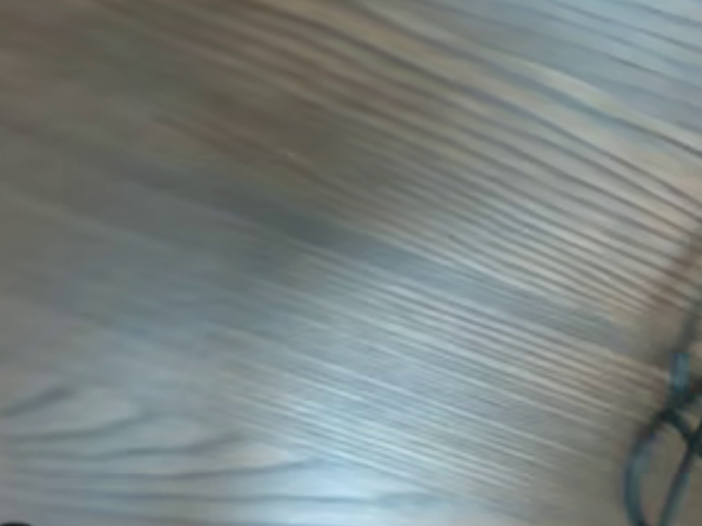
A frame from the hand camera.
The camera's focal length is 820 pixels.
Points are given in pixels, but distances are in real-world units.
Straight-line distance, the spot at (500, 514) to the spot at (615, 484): 5 cm.
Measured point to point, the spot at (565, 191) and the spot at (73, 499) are 22 cm apart.
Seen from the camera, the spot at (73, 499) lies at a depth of 33 cm.
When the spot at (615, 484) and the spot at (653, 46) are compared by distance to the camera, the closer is the spot at (653, 46).
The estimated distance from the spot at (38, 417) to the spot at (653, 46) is 25 cm.
